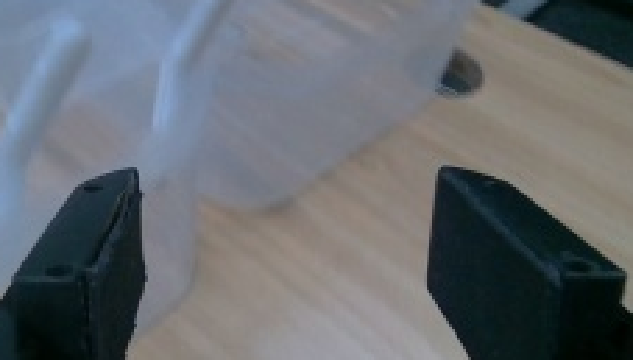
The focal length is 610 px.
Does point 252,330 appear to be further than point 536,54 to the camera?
No

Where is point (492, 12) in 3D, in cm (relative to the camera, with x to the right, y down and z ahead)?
(11.8, -11.4, 43.0)

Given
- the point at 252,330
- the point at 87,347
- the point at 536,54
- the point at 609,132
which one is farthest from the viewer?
the point at 536,54

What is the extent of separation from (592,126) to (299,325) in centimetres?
21.4

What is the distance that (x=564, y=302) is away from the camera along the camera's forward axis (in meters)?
0.072

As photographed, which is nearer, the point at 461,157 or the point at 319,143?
the point at 319,143

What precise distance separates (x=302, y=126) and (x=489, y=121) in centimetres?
13.2

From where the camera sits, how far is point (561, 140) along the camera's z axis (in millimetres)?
350

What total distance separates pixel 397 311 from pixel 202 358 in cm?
8.5

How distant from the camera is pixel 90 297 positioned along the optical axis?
0.068 metres

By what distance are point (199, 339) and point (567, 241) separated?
18.8 cm

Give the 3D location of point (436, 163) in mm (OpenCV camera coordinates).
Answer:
(61, -9, 326)

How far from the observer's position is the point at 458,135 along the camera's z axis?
0.342 meters

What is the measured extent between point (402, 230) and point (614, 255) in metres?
0.098

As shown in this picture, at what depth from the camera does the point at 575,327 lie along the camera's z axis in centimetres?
7.3

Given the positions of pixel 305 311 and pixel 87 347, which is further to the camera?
pixel 305 311

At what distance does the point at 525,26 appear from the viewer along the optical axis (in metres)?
0.422

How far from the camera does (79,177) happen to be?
0.284 meters

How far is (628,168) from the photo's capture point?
0.343 m

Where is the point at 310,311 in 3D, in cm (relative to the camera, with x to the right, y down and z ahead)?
(-0.3, 5.5, 25.7)

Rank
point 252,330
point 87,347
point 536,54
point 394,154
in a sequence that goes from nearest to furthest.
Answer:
point 87,347 → point 252,330 → point 394,154 → point 536,54

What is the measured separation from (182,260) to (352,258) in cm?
7.7

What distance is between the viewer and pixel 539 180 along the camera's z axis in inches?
12.92
